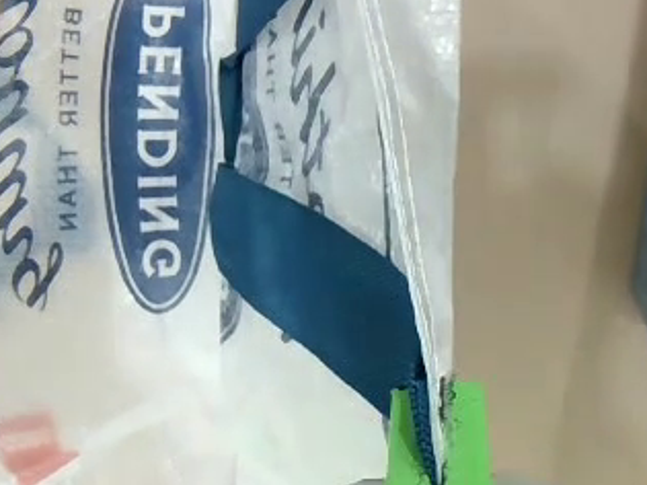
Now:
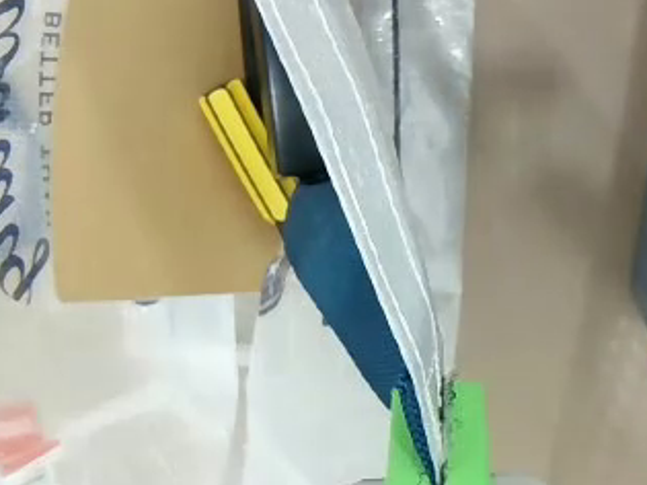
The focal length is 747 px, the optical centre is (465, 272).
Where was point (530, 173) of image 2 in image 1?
[530, 174]
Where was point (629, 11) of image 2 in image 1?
[628, 11]
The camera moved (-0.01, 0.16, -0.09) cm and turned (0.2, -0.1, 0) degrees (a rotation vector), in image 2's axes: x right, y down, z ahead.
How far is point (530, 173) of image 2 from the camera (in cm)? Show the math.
Same point in image 1: (530, 174)
Lens distortion: small
Without the rotation = (530, 174) rotated by (-0.2, 0.1, 0) degrees = (531, 177)
Disparity in y = 177 − 173 = 4 px, too small to triangulate
Depth by eye ≈ 36.0 cm
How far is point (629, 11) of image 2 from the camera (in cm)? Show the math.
Same point in image 1: (628, 11)
Lens distortion: too large to triangulate
Depth by eye ≈ 34.5 cm
